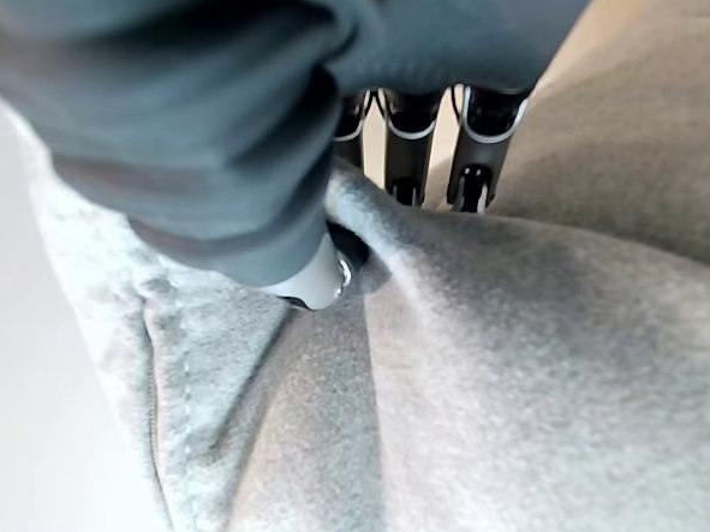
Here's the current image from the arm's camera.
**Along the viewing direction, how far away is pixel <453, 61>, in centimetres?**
About 7.7 centimetres

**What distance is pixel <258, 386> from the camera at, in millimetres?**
About 109 millimetres

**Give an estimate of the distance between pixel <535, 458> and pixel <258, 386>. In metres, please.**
About 0.075 metres

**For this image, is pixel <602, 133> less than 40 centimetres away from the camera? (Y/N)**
Y

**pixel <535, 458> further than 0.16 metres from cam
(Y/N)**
N

